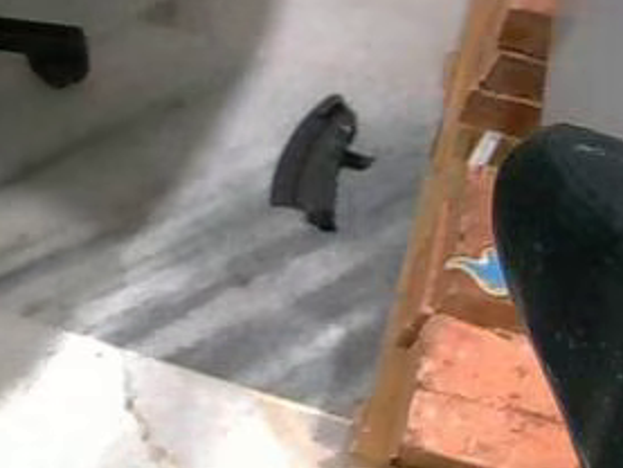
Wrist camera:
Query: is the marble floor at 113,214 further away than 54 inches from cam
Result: nope
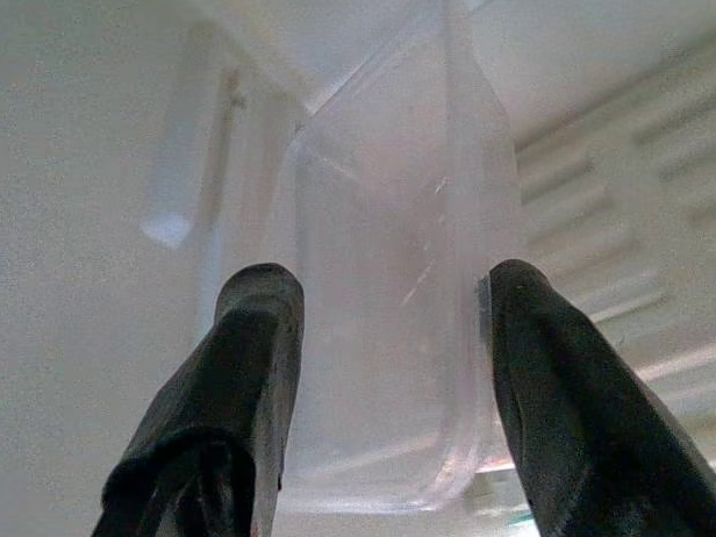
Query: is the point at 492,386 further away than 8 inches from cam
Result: nope
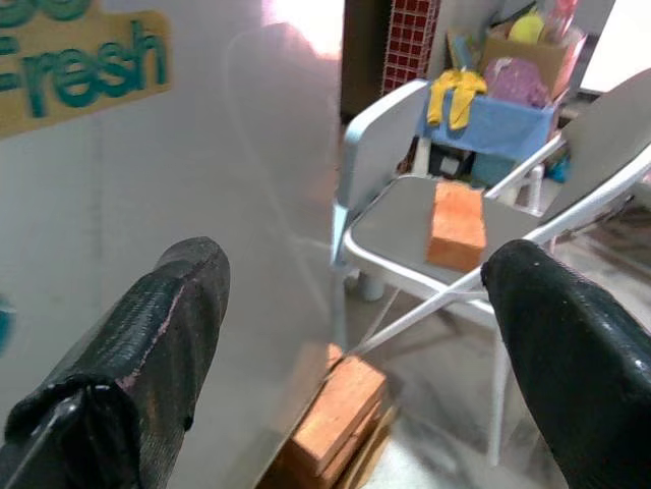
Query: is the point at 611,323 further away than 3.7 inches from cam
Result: nope
